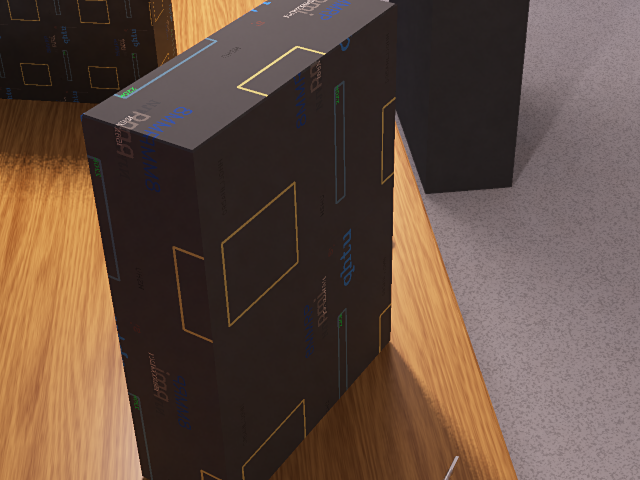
> How far is the point at column 554, row 87 from where the picture was taken? A rough figure will do.
around 275 centimetres
> What distance is the point at column 609, row 70 from the camera at? A rough figure will do.
around 282 centimetres
> Is the box @ column 250, row 231 less than 20 centimetres away from where the picture was taken?
no
